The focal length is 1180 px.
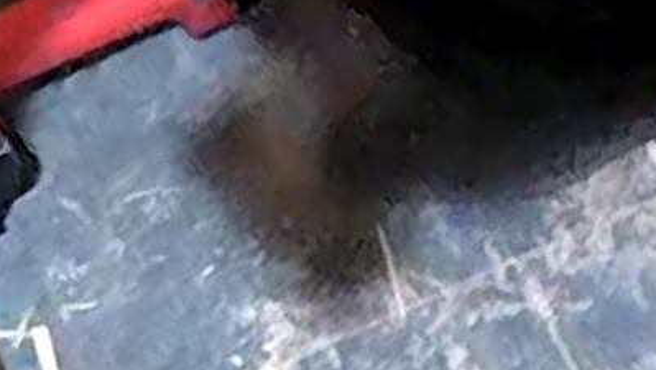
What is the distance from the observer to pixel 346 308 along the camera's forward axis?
2.031 feet

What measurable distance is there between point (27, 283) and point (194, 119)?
12.2 cm

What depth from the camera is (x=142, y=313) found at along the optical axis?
0.626m

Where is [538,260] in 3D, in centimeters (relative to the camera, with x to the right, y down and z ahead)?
(11.2, 4.1, 62.3)

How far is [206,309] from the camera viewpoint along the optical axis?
0.626 meters

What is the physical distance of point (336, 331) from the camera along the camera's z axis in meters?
0.615

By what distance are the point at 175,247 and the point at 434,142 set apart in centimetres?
14.9

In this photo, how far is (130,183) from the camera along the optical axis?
0.649 meters

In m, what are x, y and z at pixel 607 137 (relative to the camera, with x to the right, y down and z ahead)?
(0.155, -0.026, 0.645)

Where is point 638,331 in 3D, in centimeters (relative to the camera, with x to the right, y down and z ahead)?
(16.2, 7.7, 60.7)

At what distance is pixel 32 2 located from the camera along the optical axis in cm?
61.9

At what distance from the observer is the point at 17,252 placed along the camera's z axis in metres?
0.637

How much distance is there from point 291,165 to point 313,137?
1.9cm

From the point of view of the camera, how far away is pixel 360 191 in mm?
641

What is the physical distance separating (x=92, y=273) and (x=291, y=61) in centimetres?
15.6

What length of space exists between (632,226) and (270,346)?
0.202m

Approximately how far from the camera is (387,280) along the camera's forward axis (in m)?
0.622

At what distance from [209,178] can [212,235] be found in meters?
0.033
